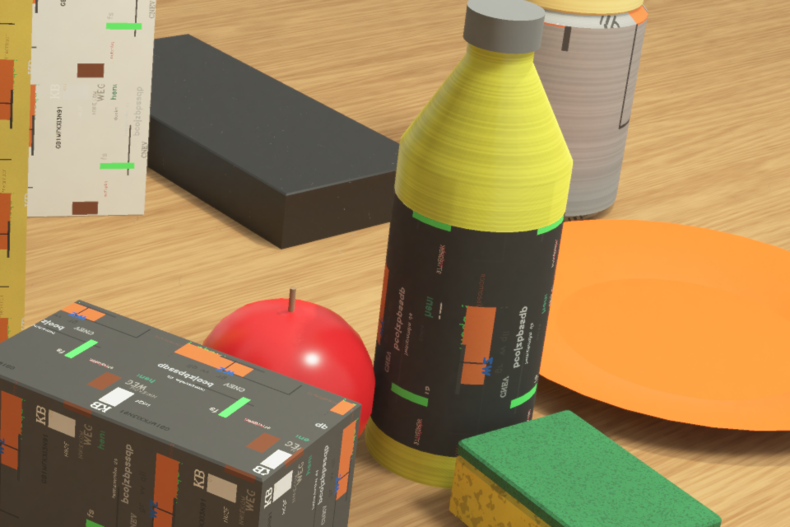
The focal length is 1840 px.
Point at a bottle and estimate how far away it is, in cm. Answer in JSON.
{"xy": [470, 252], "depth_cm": 70.4}
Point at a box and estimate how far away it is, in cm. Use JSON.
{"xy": [263, 147], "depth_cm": 98.0}
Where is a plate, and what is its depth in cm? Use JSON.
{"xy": [672, 323], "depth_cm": 90.3}
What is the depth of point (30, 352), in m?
0.65
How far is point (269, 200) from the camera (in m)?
0.94
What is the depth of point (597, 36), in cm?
96.2
